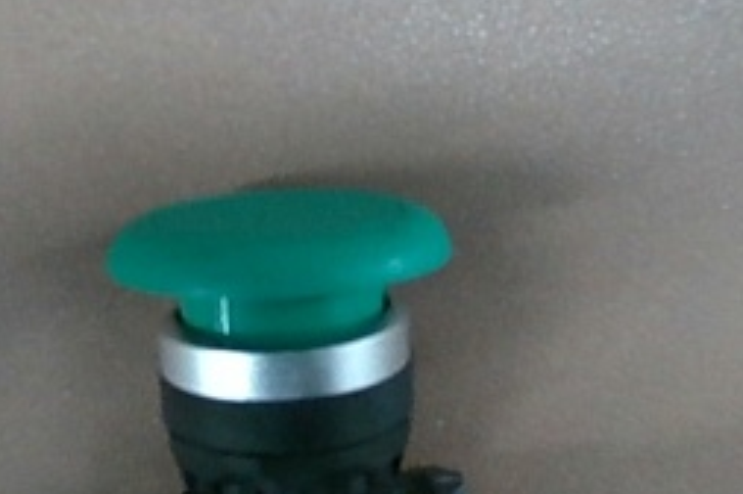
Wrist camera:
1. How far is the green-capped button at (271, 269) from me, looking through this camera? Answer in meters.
0.124 meters
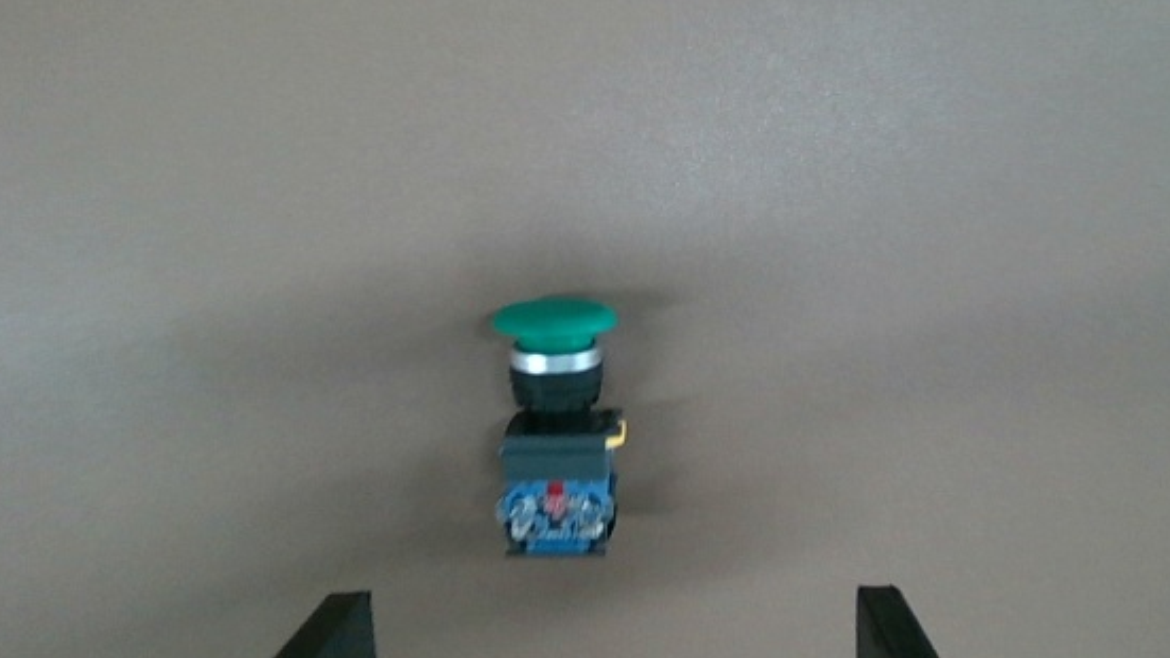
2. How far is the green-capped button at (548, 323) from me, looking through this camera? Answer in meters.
0.252 meters
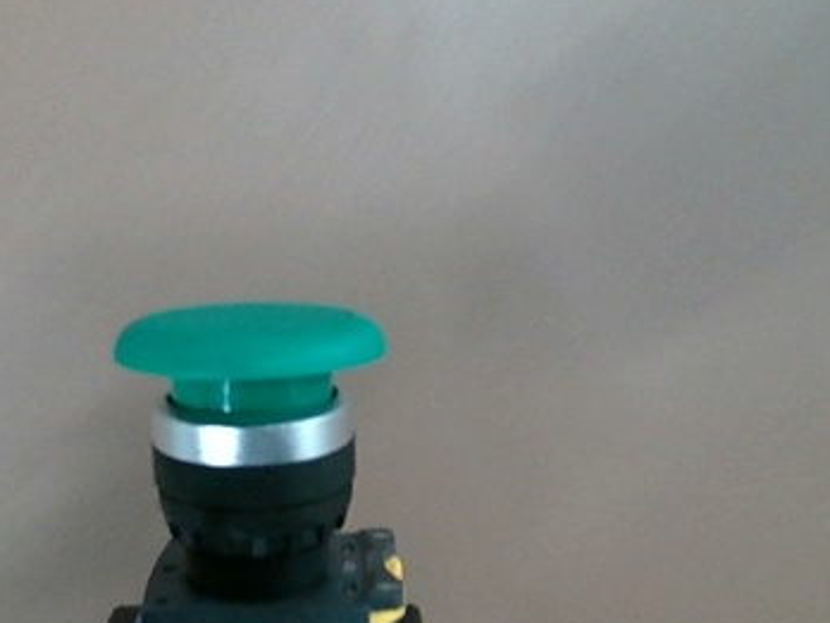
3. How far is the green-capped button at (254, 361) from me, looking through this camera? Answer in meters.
0.124 meters
